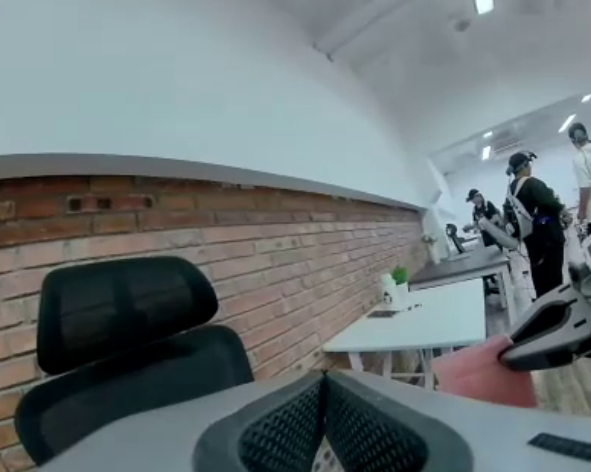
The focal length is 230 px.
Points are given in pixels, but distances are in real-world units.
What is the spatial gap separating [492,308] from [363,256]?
2.43m

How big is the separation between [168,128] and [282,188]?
1.873 ft

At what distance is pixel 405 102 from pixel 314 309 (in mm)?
3951

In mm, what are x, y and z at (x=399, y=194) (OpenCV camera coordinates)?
(1043, -441, 2134)

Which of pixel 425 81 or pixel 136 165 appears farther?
pixel 425 81

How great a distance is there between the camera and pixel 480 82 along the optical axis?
2524 millimetres

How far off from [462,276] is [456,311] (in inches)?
42.09

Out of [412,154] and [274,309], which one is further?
[412,154]

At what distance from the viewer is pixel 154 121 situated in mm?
612

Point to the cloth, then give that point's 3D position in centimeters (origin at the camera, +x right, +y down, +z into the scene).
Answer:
[489, 375], at (20.2, 14.6, 16.0)

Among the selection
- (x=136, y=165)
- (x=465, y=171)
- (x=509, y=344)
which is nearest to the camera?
(x=509, y=344)

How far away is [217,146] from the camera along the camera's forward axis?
755 millimetres

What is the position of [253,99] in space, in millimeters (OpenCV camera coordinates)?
(-202, -625, 977)

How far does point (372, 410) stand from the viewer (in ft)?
0.21

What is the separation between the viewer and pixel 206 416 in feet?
0.20

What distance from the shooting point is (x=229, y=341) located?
630 millimetres

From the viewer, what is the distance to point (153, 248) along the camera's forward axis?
650 mm

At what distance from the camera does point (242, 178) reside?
0.88m
